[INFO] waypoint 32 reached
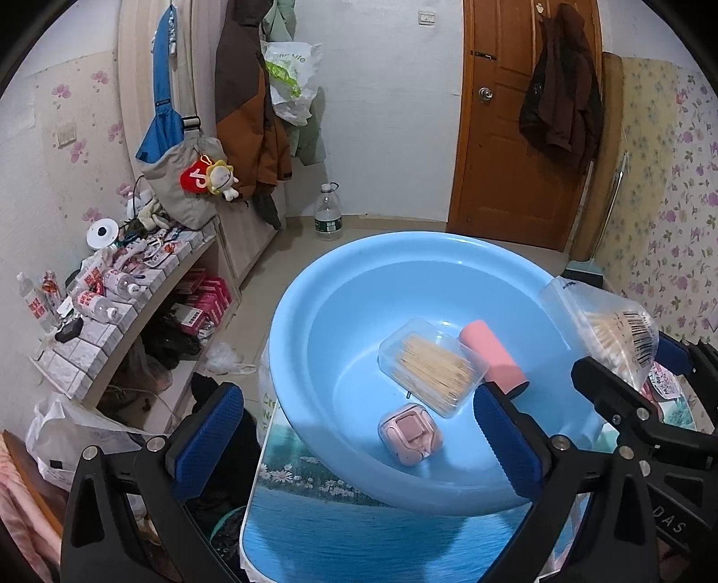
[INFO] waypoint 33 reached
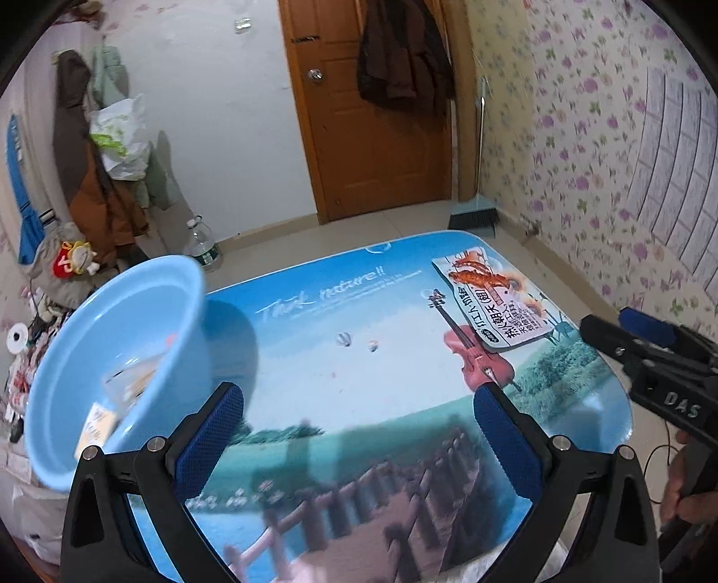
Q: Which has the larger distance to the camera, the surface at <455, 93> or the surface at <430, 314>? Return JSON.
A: {"answer": "surface at <455, 93>"}
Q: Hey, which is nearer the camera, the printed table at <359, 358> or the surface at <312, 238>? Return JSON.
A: {"answer": "printed table at <359, 358>"}
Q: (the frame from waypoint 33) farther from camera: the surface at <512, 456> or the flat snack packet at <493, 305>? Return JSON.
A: {"answer": "flat snack packet at <493, 305>"}
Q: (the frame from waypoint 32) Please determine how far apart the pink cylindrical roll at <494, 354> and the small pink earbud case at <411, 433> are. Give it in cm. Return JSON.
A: {"answer_cm": 11.2}
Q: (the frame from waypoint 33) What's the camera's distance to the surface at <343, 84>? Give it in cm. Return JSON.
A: {"answer_cm": 109.4}
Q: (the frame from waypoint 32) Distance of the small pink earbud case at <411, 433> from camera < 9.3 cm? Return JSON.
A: {"answer": false}
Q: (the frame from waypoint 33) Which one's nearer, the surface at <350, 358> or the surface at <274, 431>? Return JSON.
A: {"answer": "surface at <274, 431>"}
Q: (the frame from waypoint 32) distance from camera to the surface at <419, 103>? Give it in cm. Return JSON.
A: {"answer_cm": 111.5}
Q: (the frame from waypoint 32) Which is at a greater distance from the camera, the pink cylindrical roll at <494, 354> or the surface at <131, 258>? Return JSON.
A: {"answer": "surface at <131, 258>"}
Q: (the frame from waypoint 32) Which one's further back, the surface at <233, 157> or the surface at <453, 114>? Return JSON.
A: {"answer": "surface at <453, 114>"}
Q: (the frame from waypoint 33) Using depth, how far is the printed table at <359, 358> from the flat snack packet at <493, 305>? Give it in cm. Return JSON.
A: {"answer_cm": 14.3}
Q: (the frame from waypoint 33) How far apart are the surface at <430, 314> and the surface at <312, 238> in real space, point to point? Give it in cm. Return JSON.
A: {"answer_cm": 134.3}
